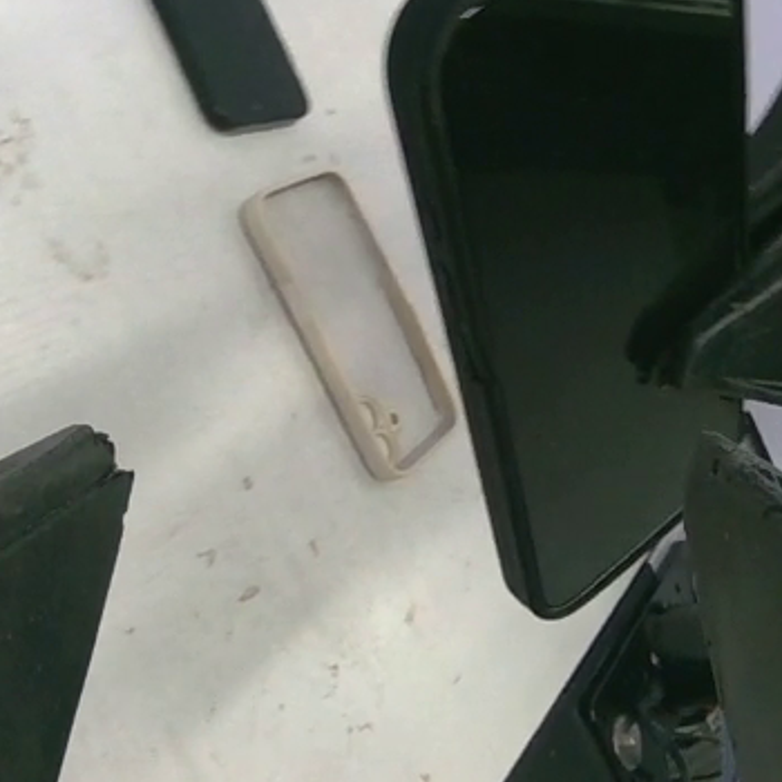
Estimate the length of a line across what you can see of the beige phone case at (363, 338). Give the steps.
Physical size ≈ 15.2 cm
Edges: (285, 186), (424, 456)
Apparent size = √((424 - 285)² + (456 - 186)²) = 304 px
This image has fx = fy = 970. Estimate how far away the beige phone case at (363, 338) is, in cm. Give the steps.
Distance = focal length · physical size / apparent size = 970 · 15.2 / 304 = 48.5 cm
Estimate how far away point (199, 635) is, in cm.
36.1
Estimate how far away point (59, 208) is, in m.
0.37
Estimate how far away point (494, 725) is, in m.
0.48
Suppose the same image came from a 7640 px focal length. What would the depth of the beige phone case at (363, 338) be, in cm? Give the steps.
Distance = focal length · physical size / apparent size = 7640 · 15.2 / 304 = 382.0 cm
